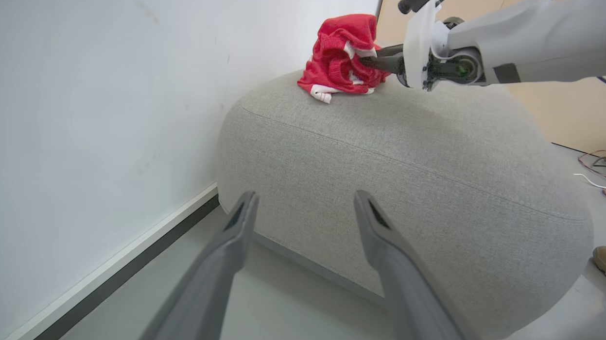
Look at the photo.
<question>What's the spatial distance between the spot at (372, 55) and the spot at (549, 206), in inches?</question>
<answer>approximately 11.4 inches</answer>
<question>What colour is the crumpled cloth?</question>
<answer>The crumpled cloth is red and white.</answer>
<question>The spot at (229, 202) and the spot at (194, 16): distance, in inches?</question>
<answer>approximately 12.8 inches</answer>
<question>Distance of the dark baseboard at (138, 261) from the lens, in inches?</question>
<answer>approximately 17.7 inches</answer>
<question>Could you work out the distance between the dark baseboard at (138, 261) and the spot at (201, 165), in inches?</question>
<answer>approximately 9.1 inches</answer>
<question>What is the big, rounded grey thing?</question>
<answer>A fabric-covered seat or cushion</answer>
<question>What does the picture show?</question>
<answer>A robot arm's gripper holds a crumpled red and white cloth on a large grey upholstered seat beside a white wall, with another gripper's two fingers in the foreground.</answer>
